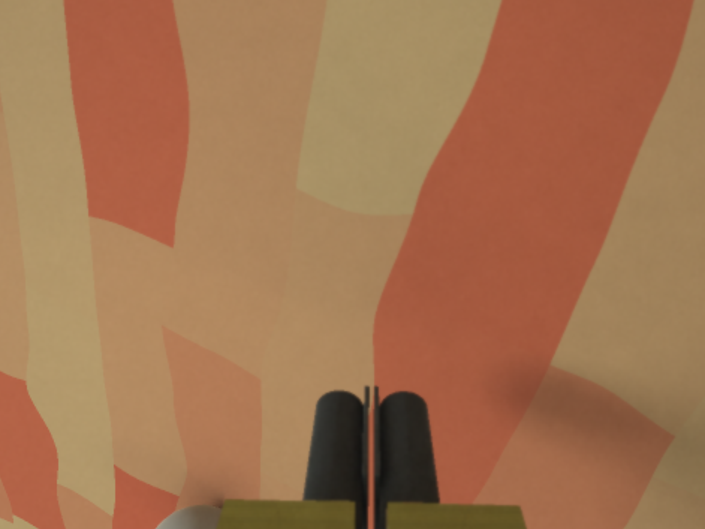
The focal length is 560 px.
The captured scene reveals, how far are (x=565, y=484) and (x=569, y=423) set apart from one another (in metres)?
0.02

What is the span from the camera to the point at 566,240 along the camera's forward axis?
4.99 inches

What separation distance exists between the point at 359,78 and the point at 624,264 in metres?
0.07

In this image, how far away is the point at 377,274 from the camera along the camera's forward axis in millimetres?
150

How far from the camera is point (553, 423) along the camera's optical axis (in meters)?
0.15

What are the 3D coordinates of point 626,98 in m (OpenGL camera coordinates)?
(0.053, 0.032, -0.111)

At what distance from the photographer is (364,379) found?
168mm

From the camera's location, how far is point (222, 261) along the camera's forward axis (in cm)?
17.0

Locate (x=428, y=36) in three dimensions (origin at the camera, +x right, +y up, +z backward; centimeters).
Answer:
(1.6, 4.8, -12.0)

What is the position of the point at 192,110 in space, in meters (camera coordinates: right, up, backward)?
(-0.043, 0.041, -0.151)

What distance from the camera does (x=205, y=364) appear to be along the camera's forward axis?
7.59 inches

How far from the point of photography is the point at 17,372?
244mm

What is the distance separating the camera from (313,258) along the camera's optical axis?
15.6cm

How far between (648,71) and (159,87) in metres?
0.12

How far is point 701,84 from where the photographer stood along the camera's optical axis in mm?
105
